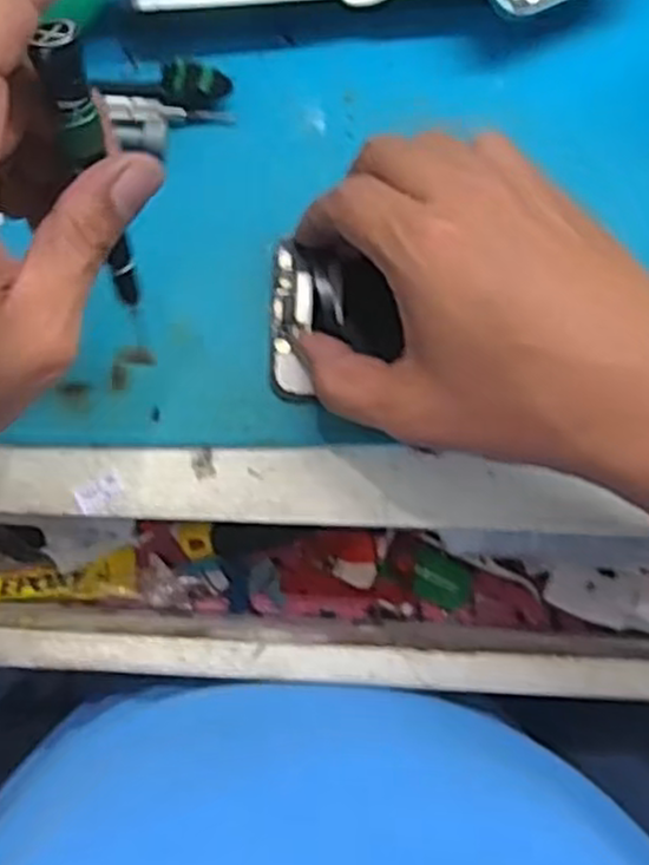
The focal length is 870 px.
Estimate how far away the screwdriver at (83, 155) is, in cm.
29.1
